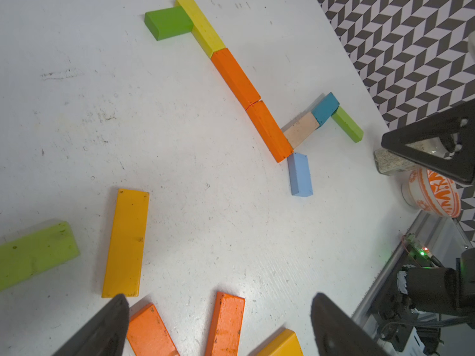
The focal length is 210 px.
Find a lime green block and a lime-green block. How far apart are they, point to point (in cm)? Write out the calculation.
Lime green block: pixel (2, 266), depth: about 15.6 cm
Lime-green block: pixel (168, 22), depth: about 29.0 cm
Difference across the image: about 27.6 cm
Depth difference = 29.0 - 15.6 = 13.4 cm
Straight-line distance = sqrt(difference across the image^2 + depth difference^2) = sqrt(27.6^2 + 13.4^2) = 30.7 cm
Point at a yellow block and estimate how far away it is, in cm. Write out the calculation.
Pixel: (123, 269)
Edges: (110, 242), (143, 247)
Apparent span = sqrt((143 - 110)^2 + (247 - 242)^2) = 33 px
Physical span: about 2.9 cm
Depth = focal length * physical span / apparent span = 210 * 2.9 / 33 = 18.5 cm
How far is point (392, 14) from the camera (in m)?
0.48
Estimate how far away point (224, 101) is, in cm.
31.4
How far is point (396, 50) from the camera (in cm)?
49.7
